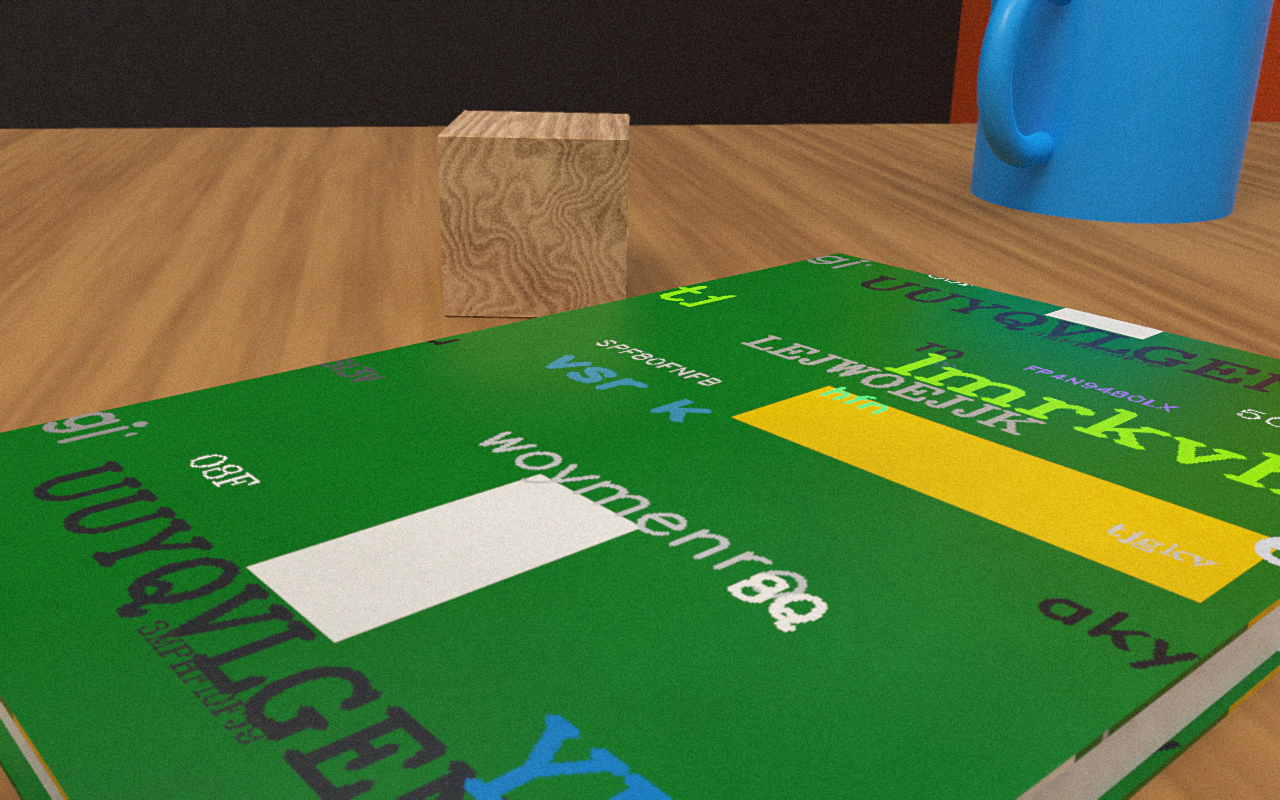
How far from the camera would you say the cube at (532, 212) is?
Answer:
26.1 cm
Please give distance of the cube at (532, 212) from the spot at (378, 538).
Answer:
13.2 cm
Estimate the camera's range to the spot at (1065, 178).
Answer:
38.7 cm
Say the depth of the spot at (212, 525).
Answer:
14.5 cm
what is distance of the spot at (344, 34) to the camera
Answer:
269.8 cm
Could you check which is nearer to the camera, the spot at (397, 646) or the spot at (971, 39)?
Answer:
the spot at (397, 646)
